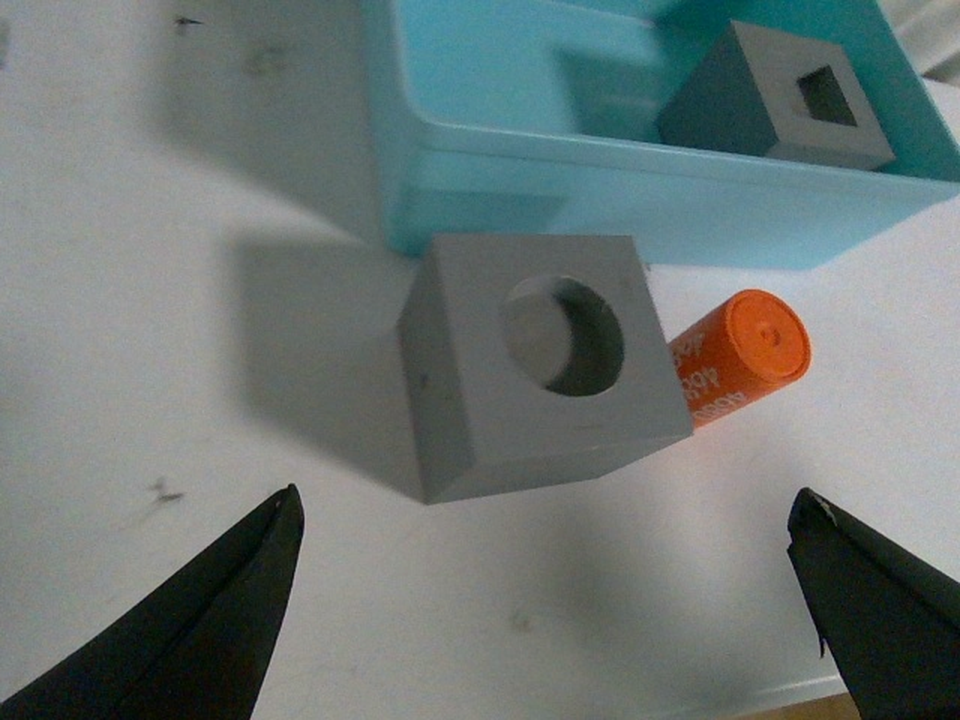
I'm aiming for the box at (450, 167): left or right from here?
Left
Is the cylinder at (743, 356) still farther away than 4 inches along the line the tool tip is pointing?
Yes
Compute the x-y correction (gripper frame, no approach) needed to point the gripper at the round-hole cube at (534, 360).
Right: 0.5 inches, down: 1.6 inches
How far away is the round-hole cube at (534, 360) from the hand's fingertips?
5.0 inches
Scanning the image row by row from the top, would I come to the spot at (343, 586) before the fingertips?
No
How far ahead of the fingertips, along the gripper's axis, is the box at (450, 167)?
6.6 inches
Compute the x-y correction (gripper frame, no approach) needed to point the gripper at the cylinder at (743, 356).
Right: 3.9 inches, down: 1.9 inches
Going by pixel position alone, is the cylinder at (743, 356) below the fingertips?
No
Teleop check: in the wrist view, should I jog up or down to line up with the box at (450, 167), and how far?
Up: 0.8 inches
